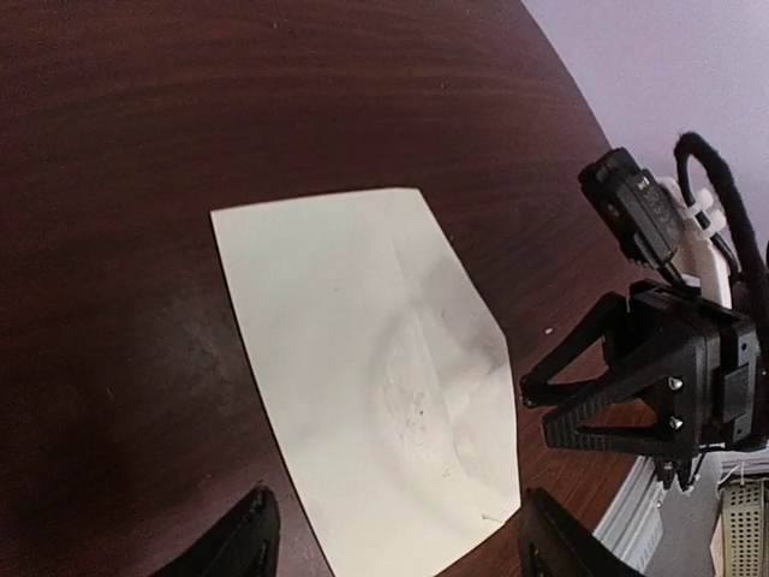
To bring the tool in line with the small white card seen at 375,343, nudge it left.
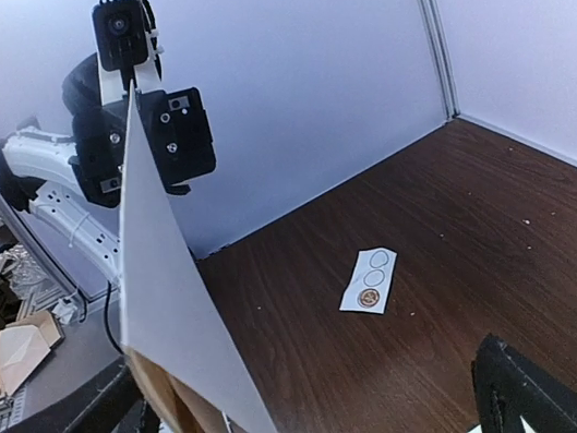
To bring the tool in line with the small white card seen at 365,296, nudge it right.
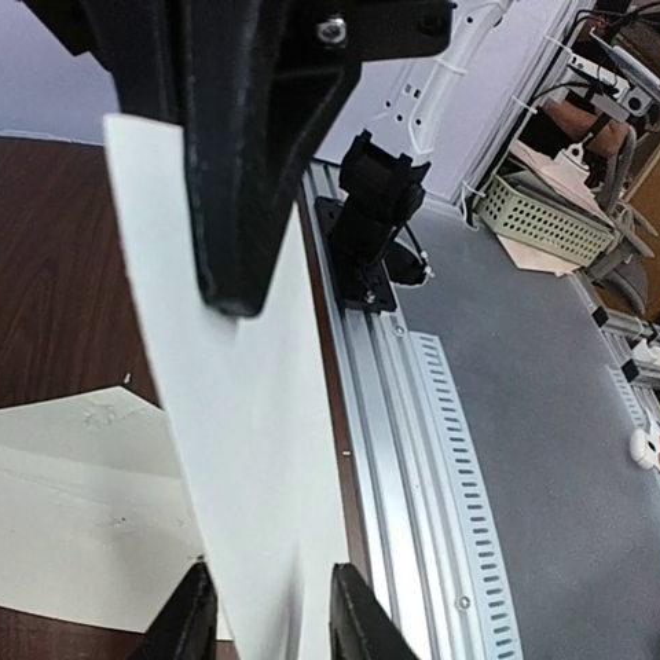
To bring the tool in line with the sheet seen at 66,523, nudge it left.
